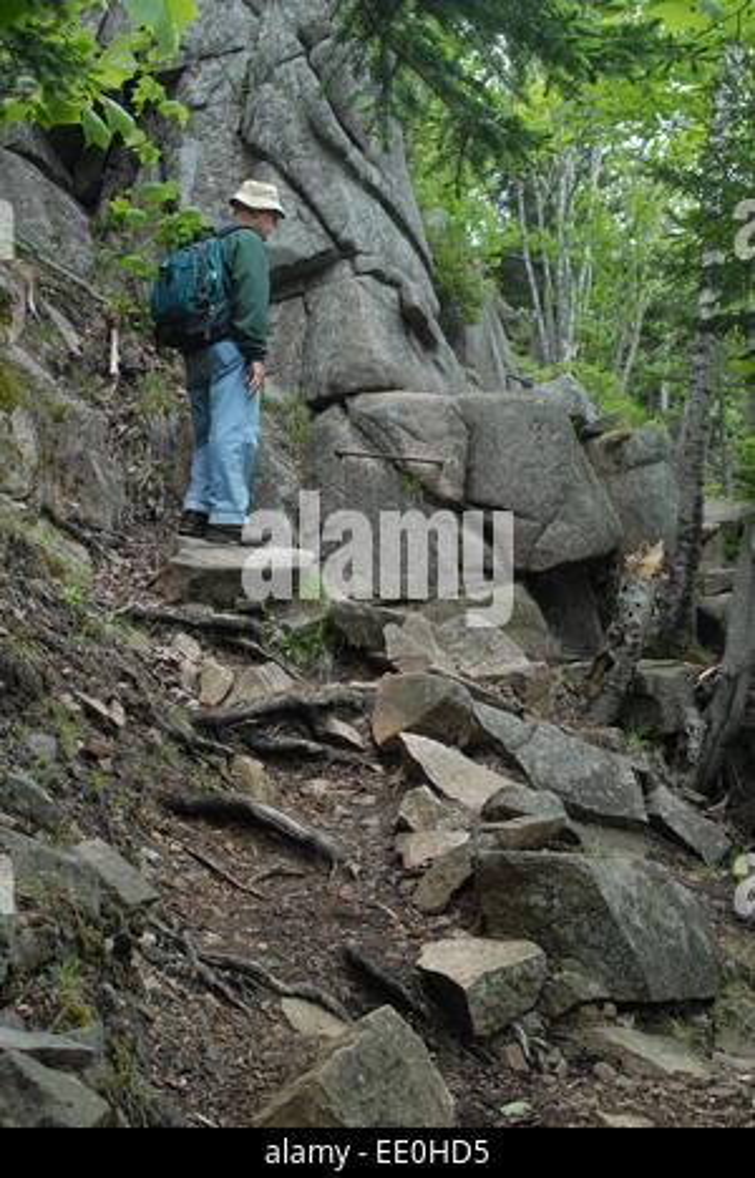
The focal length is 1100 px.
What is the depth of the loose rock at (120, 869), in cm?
434.4
